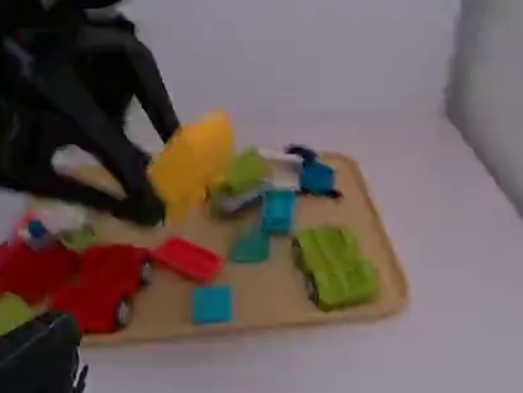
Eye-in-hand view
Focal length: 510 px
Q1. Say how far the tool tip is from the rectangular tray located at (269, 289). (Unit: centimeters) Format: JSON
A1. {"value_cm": 38.8}

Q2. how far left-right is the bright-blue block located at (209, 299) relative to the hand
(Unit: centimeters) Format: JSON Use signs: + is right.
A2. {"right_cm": -9.4}

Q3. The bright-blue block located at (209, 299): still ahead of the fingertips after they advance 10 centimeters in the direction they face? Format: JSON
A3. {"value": true}

